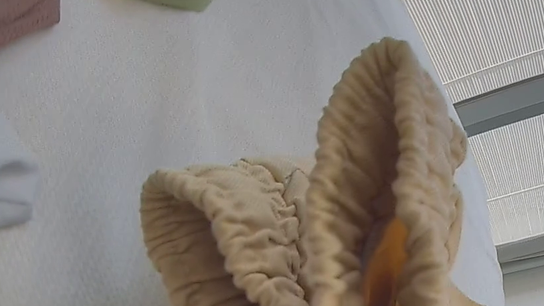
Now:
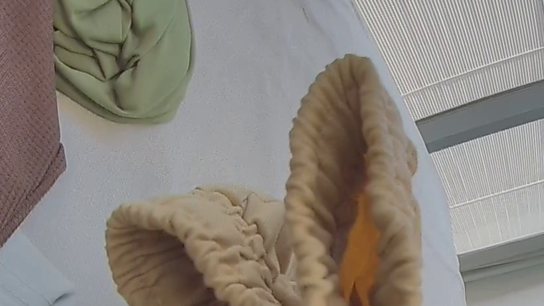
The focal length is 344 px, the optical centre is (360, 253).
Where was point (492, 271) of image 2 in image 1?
[527, 263]
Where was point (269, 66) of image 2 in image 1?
[310, 0]
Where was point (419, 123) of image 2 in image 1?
[455, 108]
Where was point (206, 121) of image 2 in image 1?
[242, 27]
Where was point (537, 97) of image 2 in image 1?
out of view
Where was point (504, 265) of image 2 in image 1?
[537, 260]
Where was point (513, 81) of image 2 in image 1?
out of view
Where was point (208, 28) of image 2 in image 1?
out of view
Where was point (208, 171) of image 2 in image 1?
[244, 78]
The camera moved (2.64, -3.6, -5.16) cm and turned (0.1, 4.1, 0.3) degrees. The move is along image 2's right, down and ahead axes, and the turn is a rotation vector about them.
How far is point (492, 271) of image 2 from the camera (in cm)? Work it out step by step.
Match in image 1: (527, 263)
Lens distortion: too large to triangulate
Depth by eye ≈ 210.2 cm
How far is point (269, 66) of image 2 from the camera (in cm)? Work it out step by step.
Match in image 1: (310, 0)
Lens distortion: too large to triangulate
Depth by eye ≈ 30.2 cm
